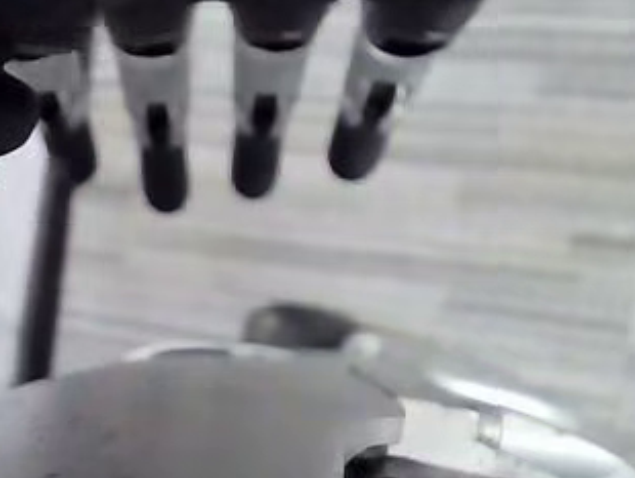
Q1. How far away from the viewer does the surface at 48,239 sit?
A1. ~23.4 in

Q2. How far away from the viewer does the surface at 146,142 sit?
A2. ~5.5 in

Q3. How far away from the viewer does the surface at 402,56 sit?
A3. ~4.2 in

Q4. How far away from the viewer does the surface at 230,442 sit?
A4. ~3.4 in

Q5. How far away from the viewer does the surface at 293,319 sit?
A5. ~23.1 in

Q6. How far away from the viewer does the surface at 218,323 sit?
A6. ~23.4 in

